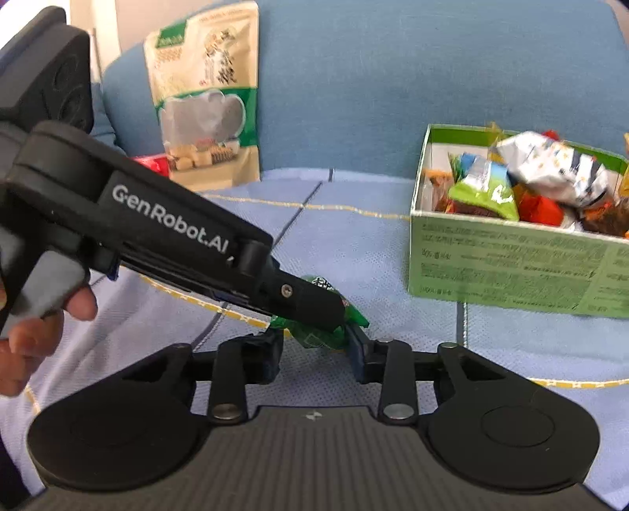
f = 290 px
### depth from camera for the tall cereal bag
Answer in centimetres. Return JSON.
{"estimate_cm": 35.9}

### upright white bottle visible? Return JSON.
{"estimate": false}

